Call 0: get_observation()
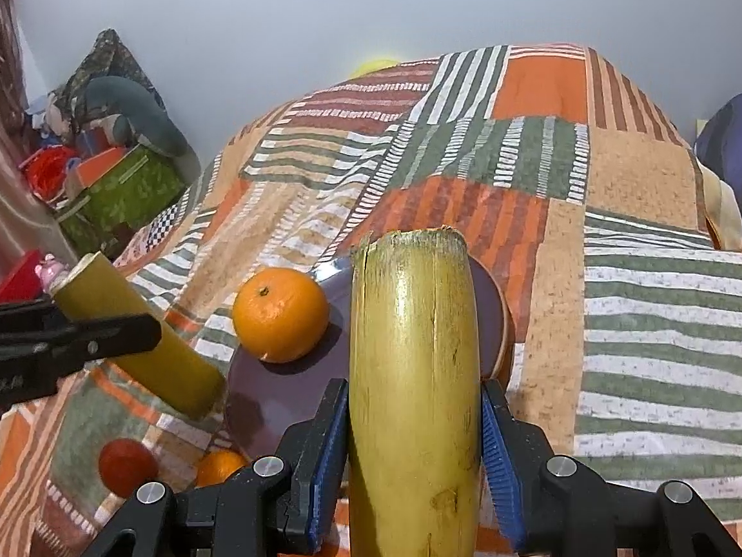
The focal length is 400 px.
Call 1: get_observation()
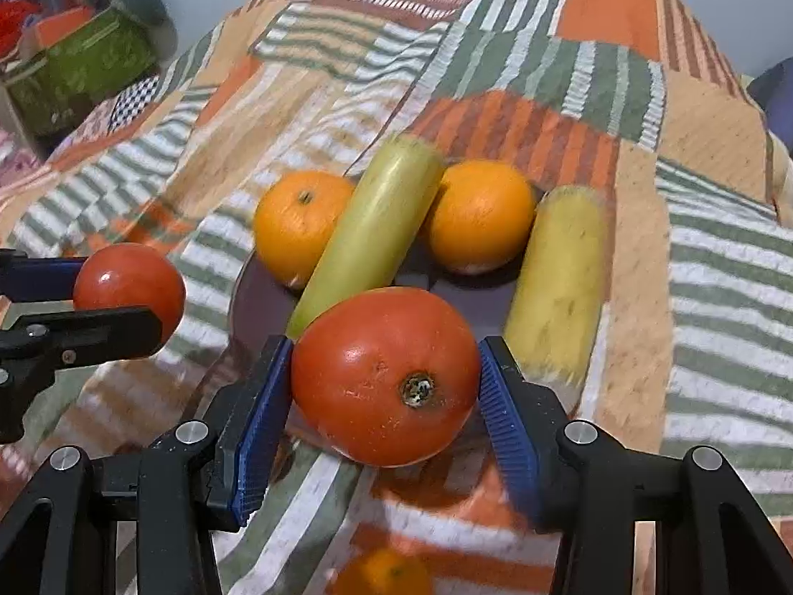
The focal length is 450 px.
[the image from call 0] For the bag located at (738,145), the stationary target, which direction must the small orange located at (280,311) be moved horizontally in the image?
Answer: right
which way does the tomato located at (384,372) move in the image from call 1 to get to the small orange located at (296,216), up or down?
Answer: up
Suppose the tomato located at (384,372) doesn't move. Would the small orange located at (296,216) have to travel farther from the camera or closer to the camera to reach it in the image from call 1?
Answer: closer
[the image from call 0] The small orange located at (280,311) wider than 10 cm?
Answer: no
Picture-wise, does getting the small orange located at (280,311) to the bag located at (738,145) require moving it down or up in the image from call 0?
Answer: up
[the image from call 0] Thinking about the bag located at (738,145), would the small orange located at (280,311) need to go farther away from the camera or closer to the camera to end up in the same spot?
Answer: farther
